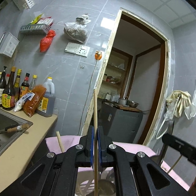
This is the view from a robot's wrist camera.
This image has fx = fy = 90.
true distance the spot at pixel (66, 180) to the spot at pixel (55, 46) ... 76 cm
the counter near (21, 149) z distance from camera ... 19 cm
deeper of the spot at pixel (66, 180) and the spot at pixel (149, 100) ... the spot at pixel (149, 100)
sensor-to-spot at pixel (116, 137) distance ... 116 cm
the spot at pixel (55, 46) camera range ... 57 cm
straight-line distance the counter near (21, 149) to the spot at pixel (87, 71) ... 60 cm
